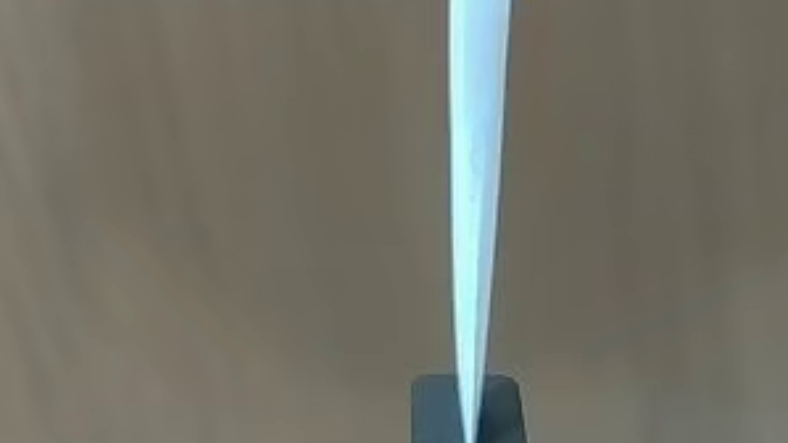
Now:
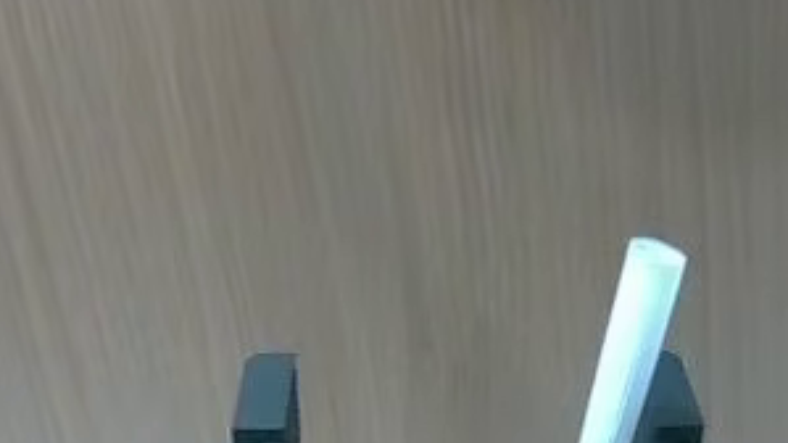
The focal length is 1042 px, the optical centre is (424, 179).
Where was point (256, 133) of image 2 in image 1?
out of view
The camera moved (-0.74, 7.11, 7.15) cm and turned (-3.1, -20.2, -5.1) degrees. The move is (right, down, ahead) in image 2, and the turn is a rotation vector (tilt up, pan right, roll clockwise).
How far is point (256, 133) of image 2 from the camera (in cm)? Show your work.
Same point in image 1: out of view, so can't triangulate
Estimated depth ≈ 29.8 cm
